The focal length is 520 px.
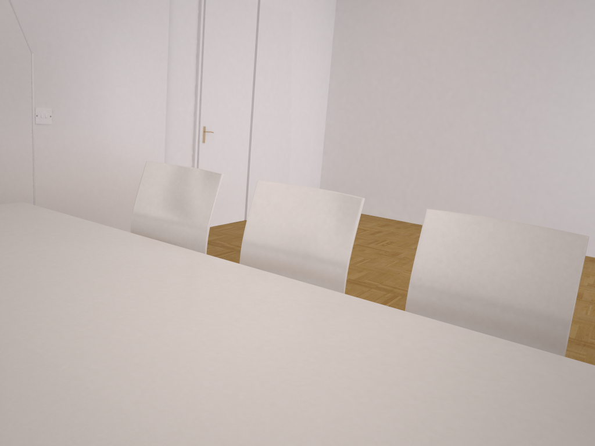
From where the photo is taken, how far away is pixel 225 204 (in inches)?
213

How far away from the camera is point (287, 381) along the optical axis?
93 cm

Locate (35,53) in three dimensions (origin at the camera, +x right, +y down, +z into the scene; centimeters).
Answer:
(-171, -103, 335)

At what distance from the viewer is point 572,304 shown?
143 cm

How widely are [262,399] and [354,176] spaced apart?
5957mm

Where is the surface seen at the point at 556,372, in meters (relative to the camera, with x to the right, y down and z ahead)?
(0.53, 0.33, 1.05)

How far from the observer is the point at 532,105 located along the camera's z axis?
5.47 meters

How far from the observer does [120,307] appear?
120 centimetres

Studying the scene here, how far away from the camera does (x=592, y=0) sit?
16.6 feet

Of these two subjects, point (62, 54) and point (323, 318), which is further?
point (62, 54)

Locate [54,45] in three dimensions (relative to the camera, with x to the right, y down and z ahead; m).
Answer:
(-1.63, -1.12, 3.45)

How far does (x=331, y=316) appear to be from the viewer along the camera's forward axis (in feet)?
4.10

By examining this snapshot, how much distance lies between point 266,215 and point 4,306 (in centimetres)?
104

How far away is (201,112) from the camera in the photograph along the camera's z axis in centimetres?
489

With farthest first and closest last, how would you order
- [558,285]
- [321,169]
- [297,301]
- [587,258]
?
[321,169] → [587,258] → [558,285] → [297,301]

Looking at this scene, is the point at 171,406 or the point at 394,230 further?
the point at 394,230

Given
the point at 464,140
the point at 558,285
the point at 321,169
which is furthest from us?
the point at 321,169

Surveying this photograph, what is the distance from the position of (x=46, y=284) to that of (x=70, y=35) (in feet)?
9.10

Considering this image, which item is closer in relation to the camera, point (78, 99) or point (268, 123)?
point (78, 99)

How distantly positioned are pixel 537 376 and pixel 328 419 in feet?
1.56

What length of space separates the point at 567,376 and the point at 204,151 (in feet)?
14.2

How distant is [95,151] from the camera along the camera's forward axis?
3.84 metres

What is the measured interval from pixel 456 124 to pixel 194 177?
4.38 m
